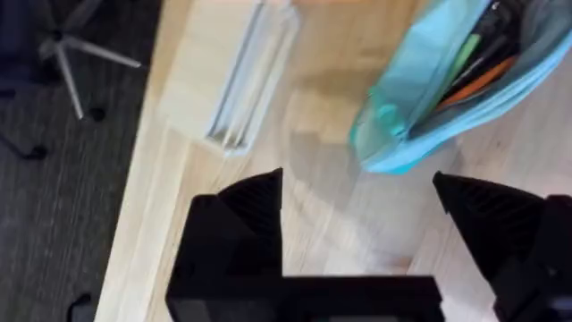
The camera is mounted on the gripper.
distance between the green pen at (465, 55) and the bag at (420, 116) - 0.075 m
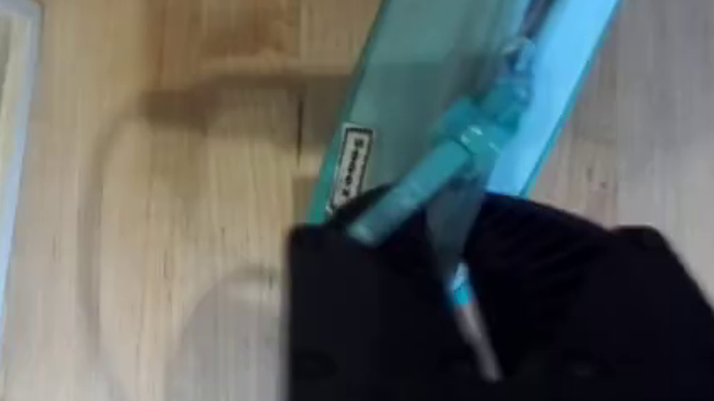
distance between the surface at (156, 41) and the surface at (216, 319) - 0.132 m
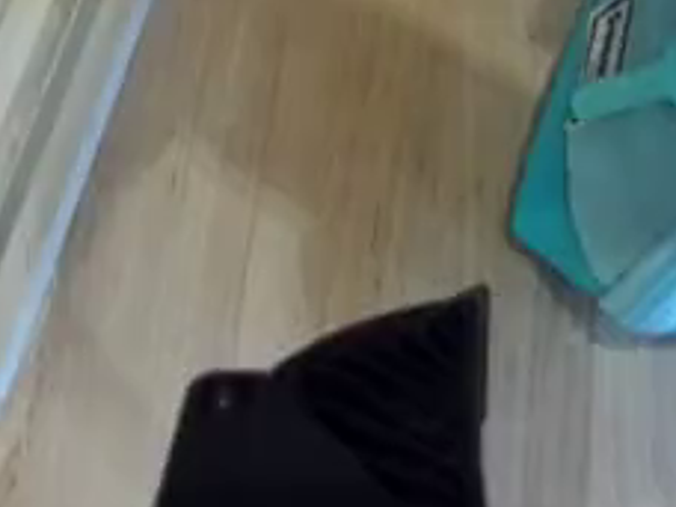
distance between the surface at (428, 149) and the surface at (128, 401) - 0.102 m
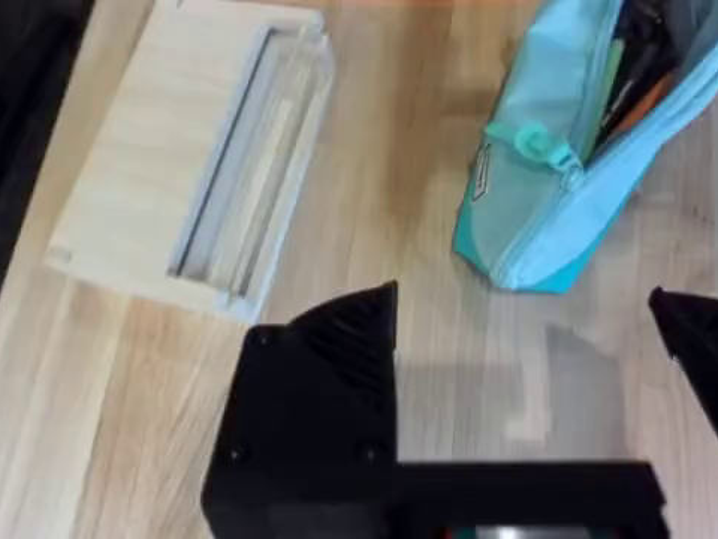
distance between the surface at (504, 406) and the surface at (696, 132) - 0.226 m
